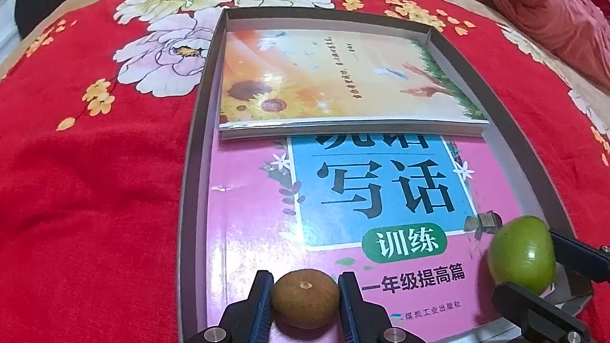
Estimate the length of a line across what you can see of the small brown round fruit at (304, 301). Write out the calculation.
Actual span ≈ 2.5 cm
Opposite edges: (304, 330), (305, 268)
Span in pixels = √((305 - 304)² + (330 - 268)²) = 62 px
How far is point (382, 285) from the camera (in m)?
0.134
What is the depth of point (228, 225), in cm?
14.2
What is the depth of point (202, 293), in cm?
11.8
